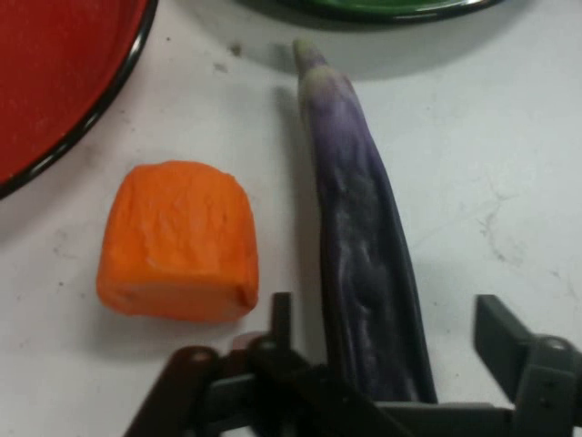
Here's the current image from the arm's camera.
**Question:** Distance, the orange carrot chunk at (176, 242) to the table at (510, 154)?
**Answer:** 154 millimetres

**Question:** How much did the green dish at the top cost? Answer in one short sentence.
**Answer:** The photo doesn't show its price, so I can't tell.

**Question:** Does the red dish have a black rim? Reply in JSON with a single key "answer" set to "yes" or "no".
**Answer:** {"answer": "yes"}

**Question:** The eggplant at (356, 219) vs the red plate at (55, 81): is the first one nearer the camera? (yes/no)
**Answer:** Yes

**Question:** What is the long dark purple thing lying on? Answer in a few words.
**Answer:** A white surface

